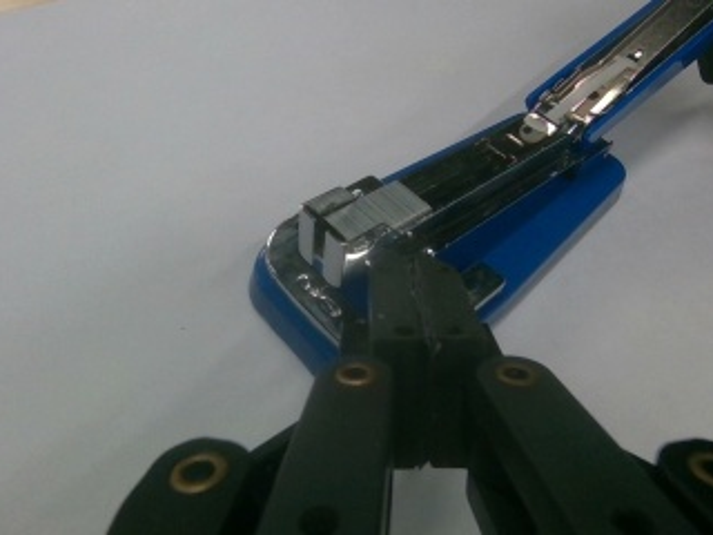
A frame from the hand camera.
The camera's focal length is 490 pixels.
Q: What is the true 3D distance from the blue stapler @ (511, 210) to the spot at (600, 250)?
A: The distance is about 4.2 centimetres.
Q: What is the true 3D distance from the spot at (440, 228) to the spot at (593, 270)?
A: The distance is about 6.4 centimetres.
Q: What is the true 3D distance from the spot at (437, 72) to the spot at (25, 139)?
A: The distance is about 16.9 centimetres.
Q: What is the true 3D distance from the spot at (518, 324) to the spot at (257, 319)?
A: The distance is about 7.3 centimetres.
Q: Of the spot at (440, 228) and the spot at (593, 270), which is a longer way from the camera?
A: The spot at (593, 270) lies farther out.
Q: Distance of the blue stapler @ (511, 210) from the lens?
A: 14.1 centimetres or so.
